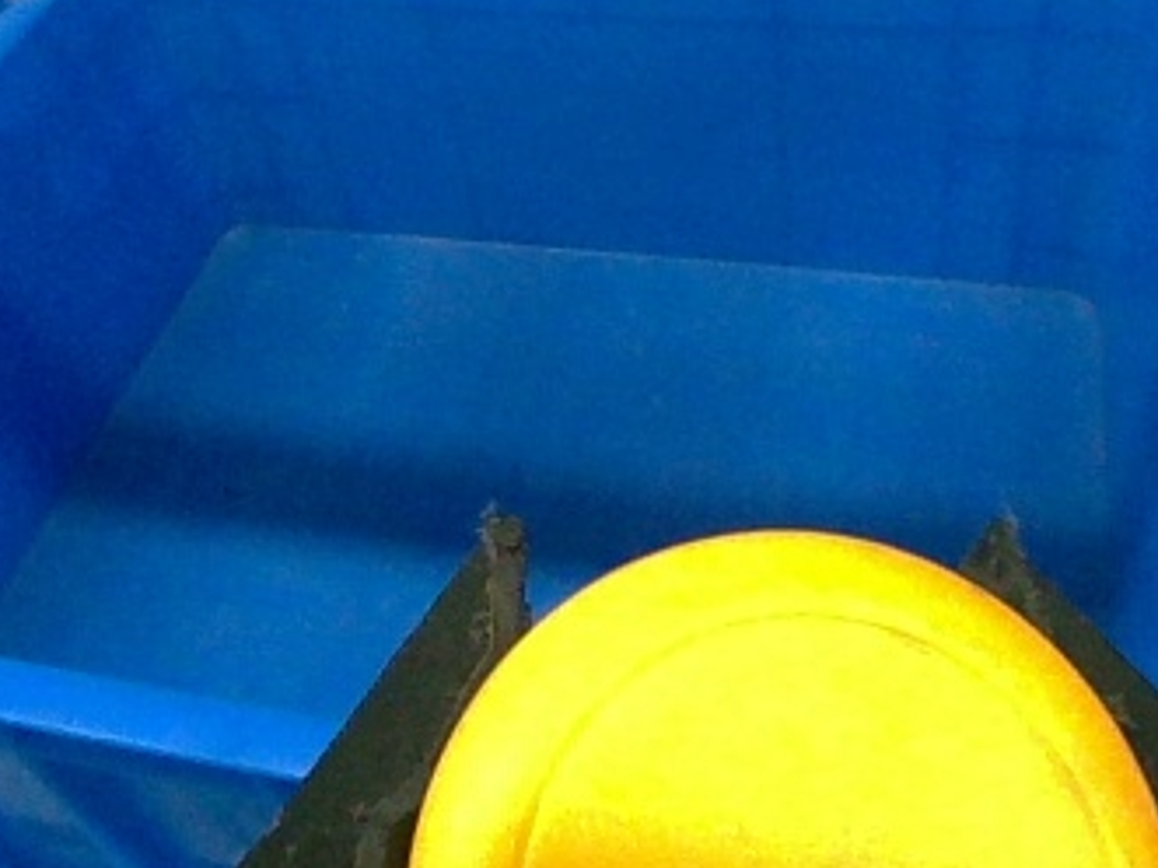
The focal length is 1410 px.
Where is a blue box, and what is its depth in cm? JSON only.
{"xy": [292, 250], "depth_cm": 63.5}
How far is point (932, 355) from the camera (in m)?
0.55
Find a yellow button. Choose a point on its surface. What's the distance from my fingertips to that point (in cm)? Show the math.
Where the fingertips would meet: pixel (732, 591), depth ≈ 10.1 cm
Yellow button: pixel (781, 810), depth ≈ 6.5 cm
Ahead = object depth − fingertip depth = 6.5 − 10.1 = -3.6 cm
Right of the fingertips ≈ -0.1 cm
Down from the fingertips ≈ 0.2 cm
Straight-line distance = √(ahead² + right² + down²) = √((-3.6)² + (-0.1)² + 0.2²) = 3.6 cm
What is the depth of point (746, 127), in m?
0.54
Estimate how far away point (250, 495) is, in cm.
55.1
